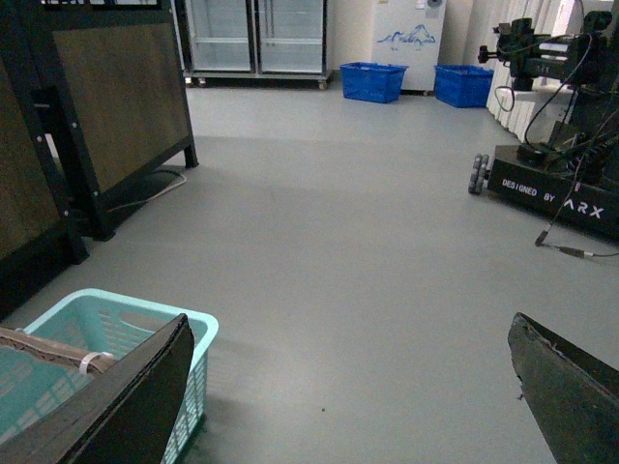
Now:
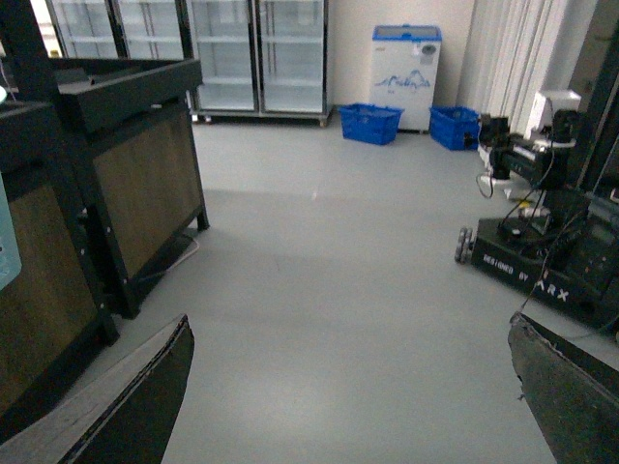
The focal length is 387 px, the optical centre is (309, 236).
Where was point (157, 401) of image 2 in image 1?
on the gripper
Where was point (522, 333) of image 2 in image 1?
on the gripper
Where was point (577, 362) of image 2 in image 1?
on the gripper
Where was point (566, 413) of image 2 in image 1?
on the gripper
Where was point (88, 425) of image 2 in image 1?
on the gripper
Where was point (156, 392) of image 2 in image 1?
on the gripper
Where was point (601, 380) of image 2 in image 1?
on the gripper
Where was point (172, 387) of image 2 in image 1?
on the gripper
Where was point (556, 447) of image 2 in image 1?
on the gripper
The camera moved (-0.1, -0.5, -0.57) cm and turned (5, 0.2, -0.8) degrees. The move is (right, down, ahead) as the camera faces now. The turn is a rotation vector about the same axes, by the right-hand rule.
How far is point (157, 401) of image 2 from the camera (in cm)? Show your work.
In image 1: it moves with the camera, so can't triangulate
Estimated depth ≈ 8.2 cm
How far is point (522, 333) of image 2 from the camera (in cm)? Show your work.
In image 1: it moves with the camera, so can't triangulate
Estimated depth ≈ 9.4 cm
